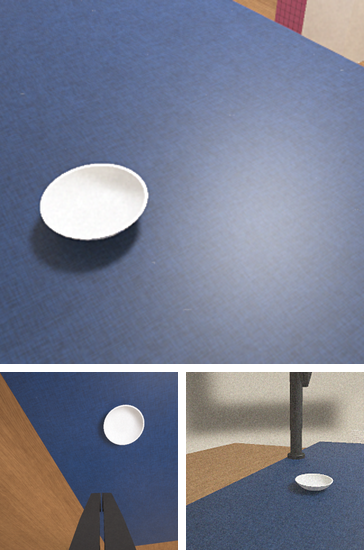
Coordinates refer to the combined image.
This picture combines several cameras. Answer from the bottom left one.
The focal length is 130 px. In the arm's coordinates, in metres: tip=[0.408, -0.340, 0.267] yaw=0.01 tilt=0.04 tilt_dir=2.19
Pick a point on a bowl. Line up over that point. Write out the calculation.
Bowl: at (124, 424)
Going straight down, the gripper lands at: (102, 412)
Error right in the image ≈ 0.064 m
Error up in the image ≈ -0.034 m
Image right, in the arm's axes = (cos(yaw), sin(yaw)) = (cos(0.01), sin(0.01)) = (1.000, 0.010)
Image up, in the arm's axes = (-sin(yaw), cos(yaw)) = (-0.010, 1.000)
Move = error right × image right + error up × image up = 0.064 × (1.000, 0.010) + (-0.034) × (-0.010, 1.000) = (0.064, -0.033) m
New position = tip + move = (0.408, -0.340) + (0.064, -0.033) = (0.472, -0.373) m
Length of the move = √(0.064² + (-0.033)²) = 0.072 m
Lined up to begin with (within 0.02 m)? 0.072 ≥ 0.02, so no
